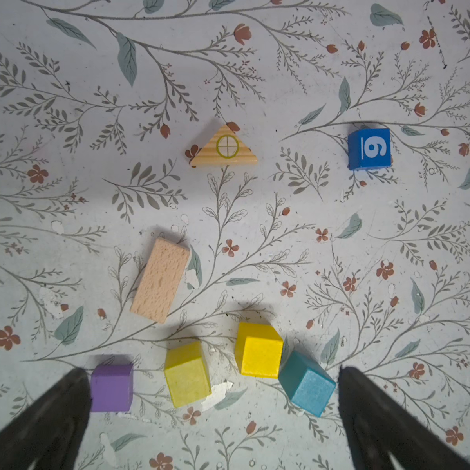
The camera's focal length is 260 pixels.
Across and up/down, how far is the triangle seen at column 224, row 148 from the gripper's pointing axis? right: 0.8 centimetres, up: 4.9 centimetres
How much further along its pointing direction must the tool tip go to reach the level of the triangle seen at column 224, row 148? 15.8 centimetres
